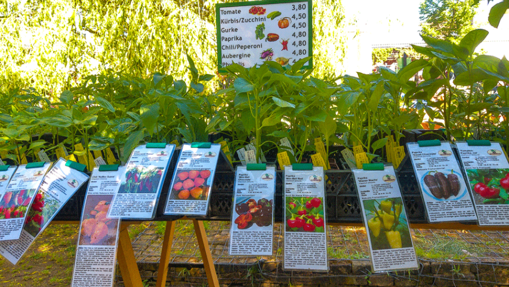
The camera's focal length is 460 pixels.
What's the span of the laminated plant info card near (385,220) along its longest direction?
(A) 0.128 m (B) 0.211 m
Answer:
(B) 0.211 m
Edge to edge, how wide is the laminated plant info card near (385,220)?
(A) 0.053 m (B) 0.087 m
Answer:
(B) 0.087 m
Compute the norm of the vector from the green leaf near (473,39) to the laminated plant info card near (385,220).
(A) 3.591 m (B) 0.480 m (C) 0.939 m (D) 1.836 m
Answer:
(B) 0.480 m
